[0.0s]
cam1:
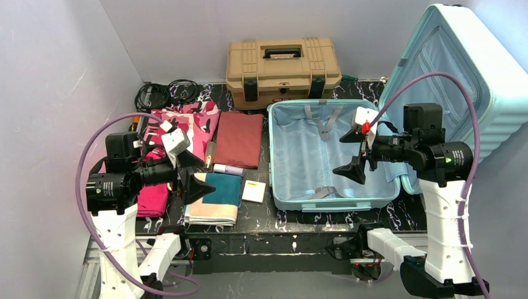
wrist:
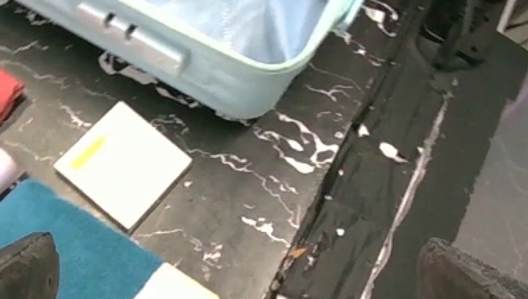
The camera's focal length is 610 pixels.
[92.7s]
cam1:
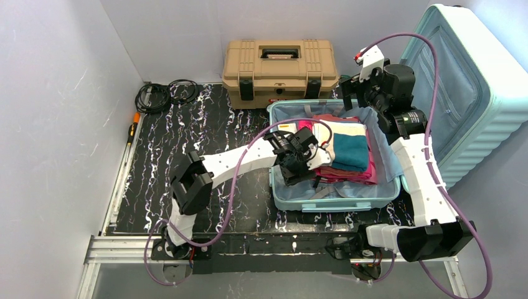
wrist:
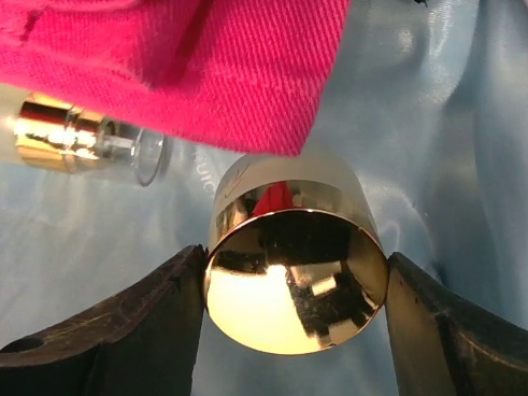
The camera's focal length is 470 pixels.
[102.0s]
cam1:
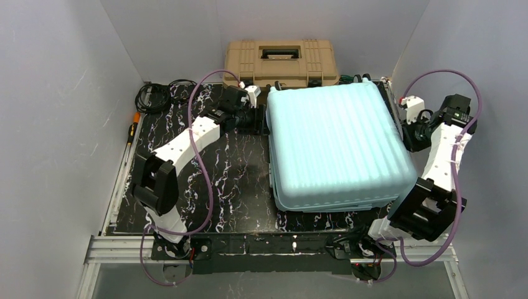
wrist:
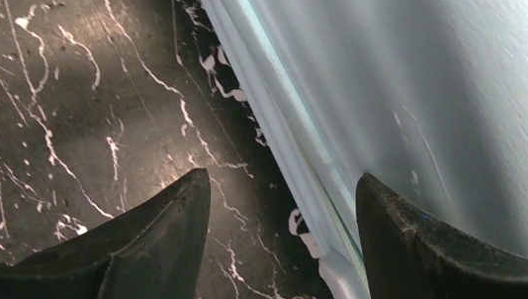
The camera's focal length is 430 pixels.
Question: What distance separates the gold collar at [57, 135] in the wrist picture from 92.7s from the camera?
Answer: ~20.0 cm

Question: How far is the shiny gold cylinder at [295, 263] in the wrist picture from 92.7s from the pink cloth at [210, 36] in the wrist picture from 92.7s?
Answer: ~6.3 cm

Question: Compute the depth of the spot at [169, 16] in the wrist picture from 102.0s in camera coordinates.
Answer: ~26.7 cm

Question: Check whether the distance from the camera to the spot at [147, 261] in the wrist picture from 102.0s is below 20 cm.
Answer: Yes

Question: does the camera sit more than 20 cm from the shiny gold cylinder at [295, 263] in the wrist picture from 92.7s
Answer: No

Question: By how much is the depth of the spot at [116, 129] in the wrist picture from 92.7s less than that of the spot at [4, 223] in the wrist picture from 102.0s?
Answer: 4.8 cm

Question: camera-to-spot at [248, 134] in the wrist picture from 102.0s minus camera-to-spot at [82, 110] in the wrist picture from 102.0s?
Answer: ~4.1 cm

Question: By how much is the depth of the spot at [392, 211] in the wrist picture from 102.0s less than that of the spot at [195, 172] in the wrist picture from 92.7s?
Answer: 11.9 cm

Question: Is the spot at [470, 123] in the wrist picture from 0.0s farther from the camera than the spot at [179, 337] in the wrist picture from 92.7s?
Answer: Yes

